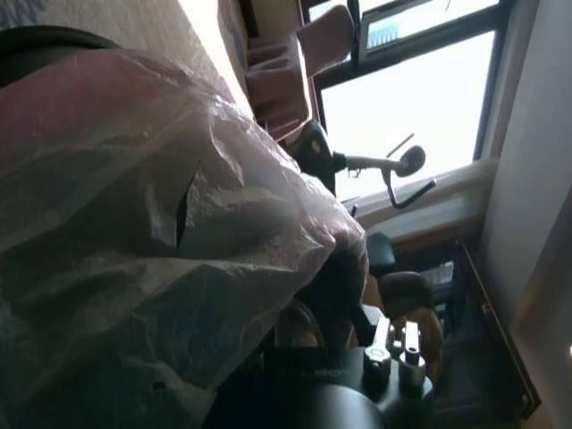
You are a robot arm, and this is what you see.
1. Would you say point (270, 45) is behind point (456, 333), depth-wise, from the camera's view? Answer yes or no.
No.
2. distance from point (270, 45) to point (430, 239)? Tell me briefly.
Estimated: 8.9 feet.
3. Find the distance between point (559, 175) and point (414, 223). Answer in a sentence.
They're about 5.2 feet apart.
